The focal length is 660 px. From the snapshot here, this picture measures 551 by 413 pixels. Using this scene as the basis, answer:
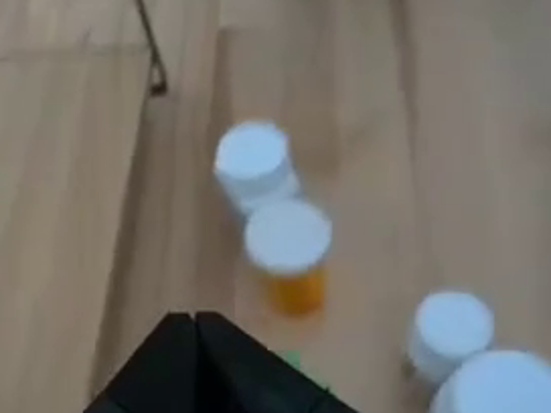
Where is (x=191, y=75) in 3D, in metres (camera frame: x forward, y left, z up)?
(0.525, 0.068, 0.104)

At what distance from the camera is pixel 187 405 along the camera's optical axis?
0.233 ft

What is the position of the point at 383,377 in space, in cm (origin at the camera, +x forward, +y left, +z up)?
(38.4, -5.9, -9.7)

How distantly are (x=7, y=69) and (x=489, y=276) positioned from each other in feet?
1.200

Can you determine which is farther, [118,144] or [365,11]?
[365,11]

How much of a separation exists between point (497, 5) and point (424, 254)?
0.220m

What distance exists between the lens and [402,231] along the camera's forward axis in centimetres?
43.4

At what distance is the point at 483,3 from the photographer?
0.535 meters

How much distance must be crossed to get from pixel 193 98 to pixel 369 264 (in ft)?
0.630

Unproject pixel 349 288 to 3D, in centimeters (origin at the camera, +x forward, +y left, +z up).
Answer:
(41.5, -4.3, -5.0)

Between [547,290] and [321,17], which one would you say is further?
[321,17]

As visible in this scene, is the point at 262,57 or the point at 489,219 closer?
the point at 489,219

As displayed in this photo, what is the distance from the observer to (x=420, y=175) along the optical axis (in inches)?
17.94

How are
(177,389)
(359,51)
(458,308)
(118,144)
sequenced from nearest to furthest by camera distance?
(177,389) < (458,308) < (118,144) < (359,51)

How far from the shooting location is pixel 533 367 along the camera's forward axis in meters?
0.285

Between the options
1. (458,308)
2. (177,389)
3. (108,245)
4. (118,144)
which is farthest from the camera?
(118,144)

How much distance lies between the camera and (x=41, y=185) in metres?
0.420

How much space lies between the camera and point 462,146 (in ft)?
1.526

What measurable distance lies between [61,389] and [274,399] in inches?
11.93

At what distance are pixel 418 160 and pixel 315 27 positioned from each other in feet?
0.490

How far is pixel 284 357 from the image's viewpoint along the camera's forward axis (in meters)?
0.394

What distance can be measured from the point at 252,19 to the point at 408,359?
0.305 metres

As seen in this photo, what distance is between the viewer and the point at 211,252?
1.429ft
